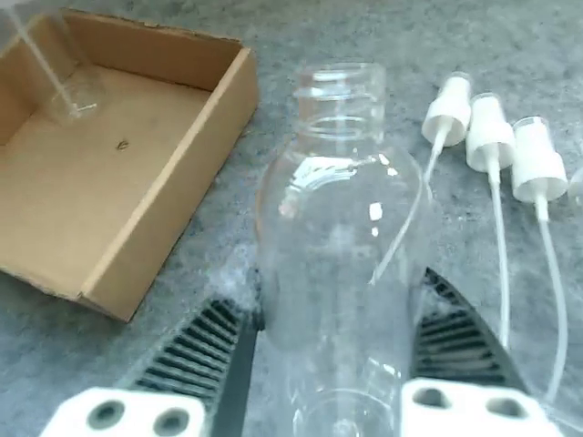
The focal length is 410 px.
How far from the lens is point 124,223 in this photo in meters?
0.223

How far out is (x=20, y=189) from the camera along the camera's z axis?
0.242 m

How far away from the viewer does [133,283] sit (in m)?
0.187

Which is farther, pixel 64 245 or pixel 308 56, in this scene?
pixel 308 56

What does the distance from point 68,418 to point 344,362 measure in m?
0.067

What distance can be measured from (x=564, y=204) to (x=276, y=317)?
170 mm

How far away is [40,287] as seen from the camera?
0.168m

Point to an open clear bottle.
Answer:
[342,228]

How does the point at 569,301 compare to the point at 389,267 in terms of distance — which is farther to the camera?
the point at 569,301

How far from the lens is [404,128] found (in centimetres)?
23.8

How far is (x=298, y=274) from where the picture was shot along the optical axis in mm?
107

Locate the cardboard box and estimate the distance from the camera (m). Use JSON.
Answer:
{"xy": [181, 190], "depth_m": 0.200}

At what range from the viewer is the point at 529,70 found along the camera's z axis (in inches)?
9.86

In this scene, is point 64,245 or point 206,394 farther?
point 64,245

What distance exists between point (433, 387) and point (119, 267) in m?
0.138

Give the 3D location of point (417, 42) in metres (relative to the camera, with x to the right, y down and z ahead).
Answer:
(0.084, -0.116, 0.273)

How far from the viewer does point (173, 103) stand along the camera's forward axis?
26.5 centimetres

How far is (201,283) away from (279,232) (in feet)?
0.360

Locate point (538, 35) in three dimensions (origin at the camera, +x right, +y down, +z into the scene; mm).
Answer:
(159, -117, 265)
